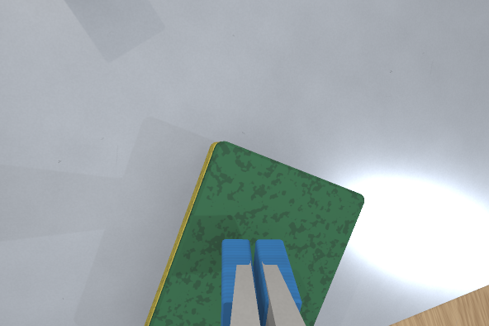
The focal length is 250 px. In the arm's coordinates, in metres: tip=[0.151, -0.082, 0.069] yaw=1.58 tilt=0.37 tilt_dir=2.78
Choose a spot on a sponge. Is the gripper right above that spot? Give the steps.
Sponge: at (252, 213)
Spot straight below the gripper: (245, 250)
Offset right in the image ≈ 0.002 m
Offset up in the image ≈ 0.014 m
Image right, in the arm's axes = (cos(yaw), sin(yaw)) = (cos(1.58), sin(1.58)) = (-0.009, 1.000)
Image up, in the arm's axes = (-sin(yaw), cos(yaw)) = (-1.000, -0.009)
Move = offset right × image right + offset up × image up = 0.002 × (-0.009, 1.000) + 0.014 × (-1.000, -0.009) = (-0.014, 0.002) m
New position = tip + move = (0.151, -0.082) + (-0.014, 0.002) = (0.137, -0.080) m
Length of the move = √((-0.014)² + 0.002²) = 0.014 m
Lined up (within 0.02 m)? 0.014 < 0.02, so yes
